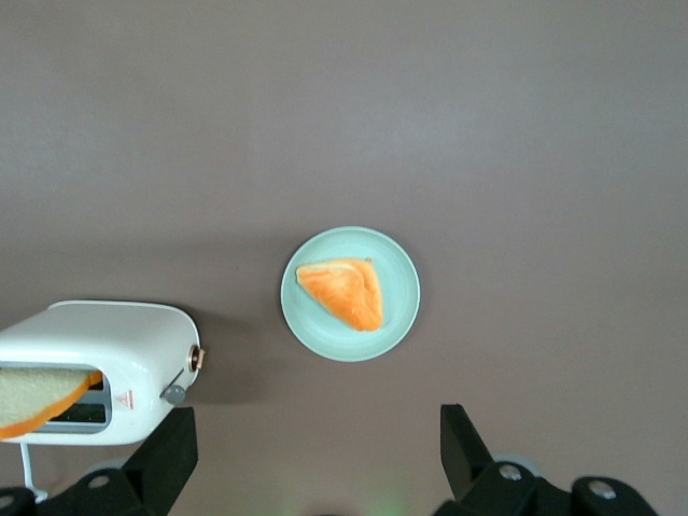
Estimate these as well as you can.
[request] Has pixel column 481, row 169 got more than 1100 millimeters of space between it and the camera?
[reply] No
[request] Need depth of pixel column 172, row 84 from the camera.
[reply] 562 millimeters
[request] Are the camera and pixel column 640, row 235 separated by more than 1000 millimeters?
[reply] No
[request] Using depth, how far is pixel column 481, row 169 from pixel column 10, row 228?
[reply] 681 millimeters
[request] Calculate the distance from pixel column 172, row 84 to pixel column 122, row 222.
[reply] 206 millimeters
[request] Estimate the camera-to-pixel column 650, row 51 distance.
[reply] 565 millimeters
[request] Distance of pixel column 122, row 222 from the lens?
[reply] 596 millimeters
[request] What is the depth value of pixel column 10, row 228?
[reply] 595 millimeters
